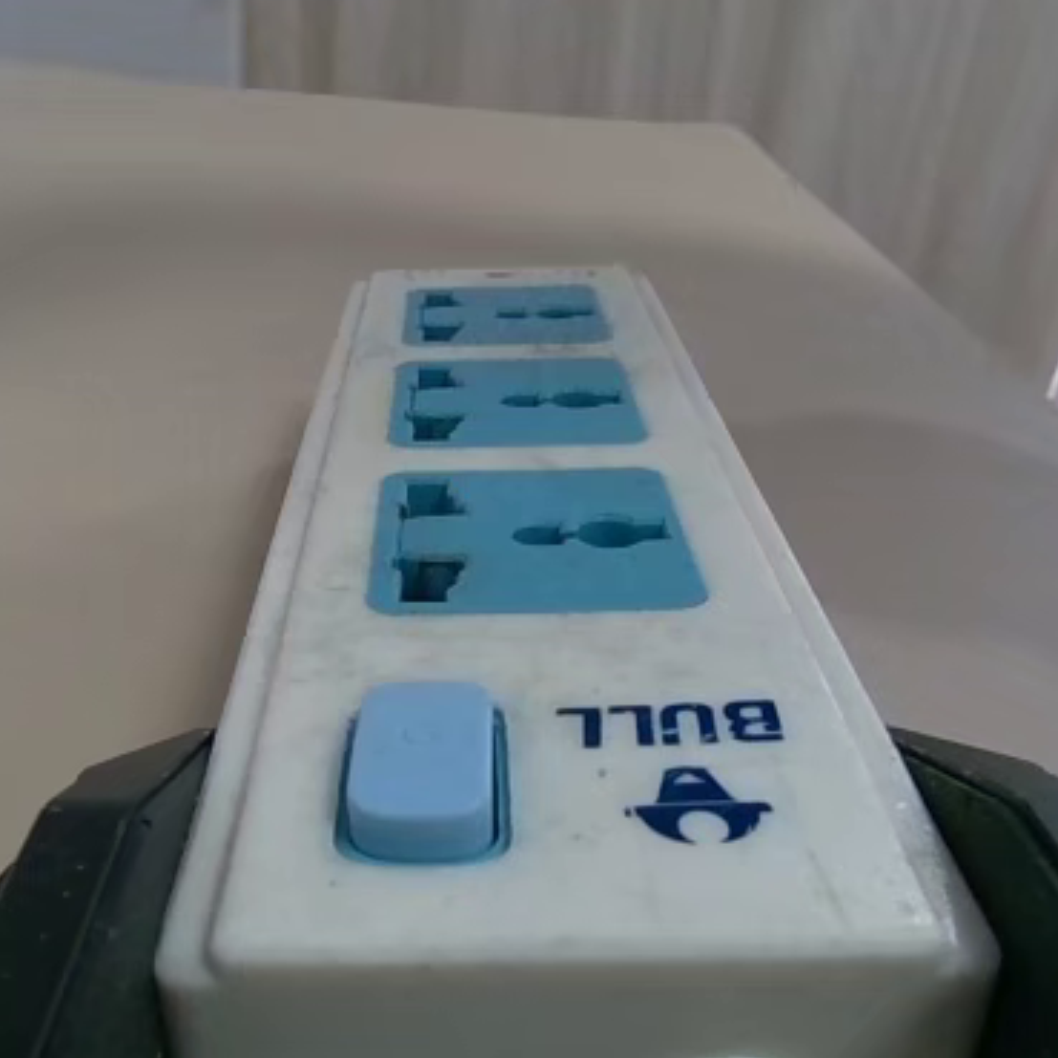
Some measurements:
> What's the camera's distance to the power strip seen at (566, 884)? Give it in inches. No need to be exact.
approximately 3 in
